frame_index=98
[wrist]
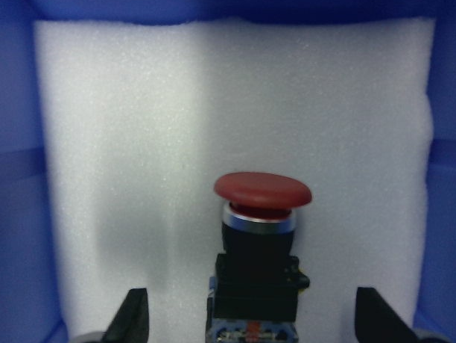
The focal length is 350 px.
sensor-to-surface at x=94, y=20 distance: 0.146 meters
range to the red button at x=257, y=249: 0.133 meters
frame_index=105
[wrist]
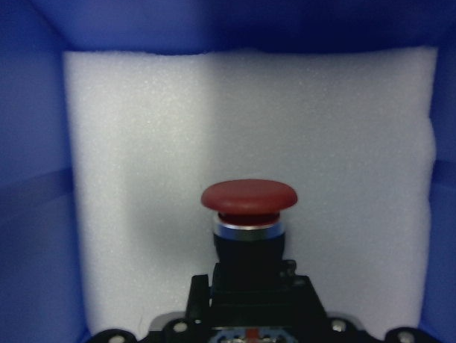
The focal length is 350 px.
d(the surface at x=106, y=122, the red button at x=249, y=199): 0.082 meters
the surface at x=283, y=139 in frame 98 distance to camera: 0.154 meters
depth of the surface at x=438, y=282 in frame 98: 0.150 meters
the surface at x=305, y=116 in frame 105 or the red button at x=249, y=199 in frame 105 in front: The red button at x=249, y=199 in frame 105
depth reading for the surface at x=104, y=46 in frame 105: 0.163 meters
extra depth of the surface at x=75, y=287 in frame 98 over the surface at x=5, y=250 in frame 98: 0.027 meters
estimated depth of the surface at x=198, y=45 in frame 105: 0.162 meters
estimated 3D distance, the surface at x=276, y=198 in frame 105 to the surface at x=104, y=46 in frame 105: 0.107 meters
